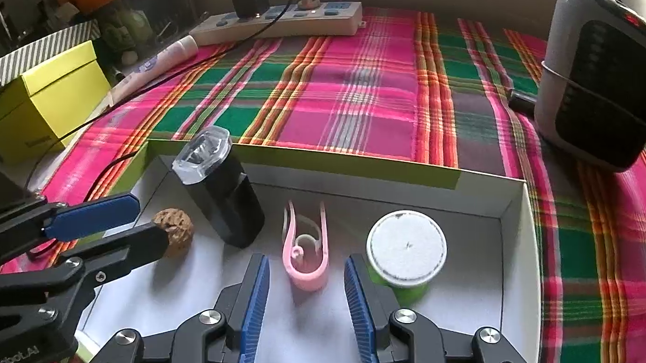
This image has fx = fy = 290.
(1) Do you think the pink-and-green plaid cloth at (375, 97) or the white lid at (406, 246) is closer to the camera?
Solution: white lid
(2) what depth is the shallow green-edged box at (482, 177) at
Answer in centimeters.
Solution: 12
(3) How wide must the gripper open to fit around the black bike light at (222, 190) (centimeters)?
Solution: 3
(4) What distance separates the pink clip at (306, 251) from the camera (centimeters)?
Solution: 14
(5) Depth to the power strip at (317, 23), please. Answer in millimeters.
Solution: 311
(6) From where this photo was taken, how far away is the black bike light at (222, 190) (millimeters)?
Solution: 123
